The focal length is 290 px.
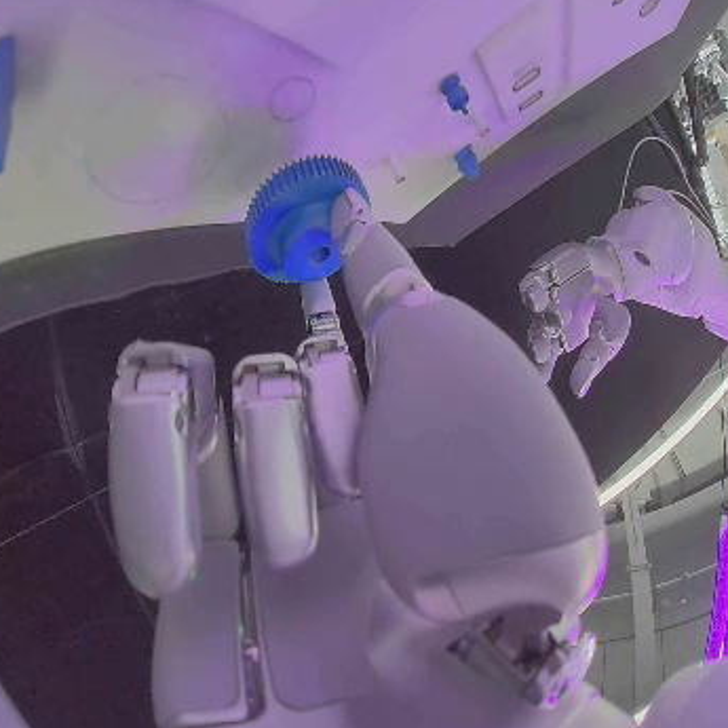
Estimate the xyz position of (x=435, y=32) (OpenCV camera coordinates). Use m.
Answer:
(0.032, -0.130, 0.098)

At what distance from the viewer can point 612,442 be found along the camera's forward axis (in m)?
0.931

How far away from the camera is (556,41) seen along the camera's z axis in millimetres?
109

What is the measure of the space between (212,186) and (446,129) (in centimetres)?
17.5

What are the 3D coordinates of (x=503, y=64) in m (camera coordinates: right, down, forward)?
(0.084, -0.149, 0.122)

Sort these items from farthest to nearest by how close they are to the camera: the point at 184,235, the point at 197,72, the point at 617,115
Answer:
1. the point at 617,115
2. the point at 184,235
3. the point at 197,72

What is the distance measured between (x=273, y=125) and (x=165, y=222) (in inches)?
3.09

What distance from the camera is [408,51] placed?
4.14 inches

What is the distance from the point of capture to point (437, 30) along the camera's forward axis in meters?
0.097

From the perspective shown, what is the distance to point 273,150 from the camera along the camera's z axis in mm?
134

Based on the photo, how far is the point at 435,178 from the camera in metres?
0.269

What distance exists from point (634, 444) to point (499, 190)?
48.34 inches

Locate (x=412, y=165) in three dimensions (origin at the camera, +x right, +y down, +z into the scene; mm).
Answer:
(41, -140, 222)

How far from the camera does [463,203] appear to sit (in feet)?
1.311

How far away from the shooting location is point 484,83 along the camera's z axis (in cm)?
14.5

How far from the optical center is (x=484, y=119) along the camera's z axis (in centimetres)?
18.9

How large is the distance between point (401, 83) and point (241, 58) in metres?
0.091

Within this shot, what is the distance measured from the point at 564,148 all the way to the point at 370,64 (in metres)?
0.452

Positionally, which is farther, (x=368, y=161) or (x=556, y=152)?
(x=556, y=152)

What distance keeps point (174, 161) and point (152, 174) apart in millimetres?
12

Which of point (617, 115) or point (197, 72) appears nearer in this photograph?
point (197, 72)

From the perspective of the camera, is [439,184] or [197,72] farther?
[439,184]

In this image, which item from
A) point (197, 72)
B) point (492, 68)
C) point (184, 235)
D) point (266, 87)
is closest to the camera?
point (197, 72)
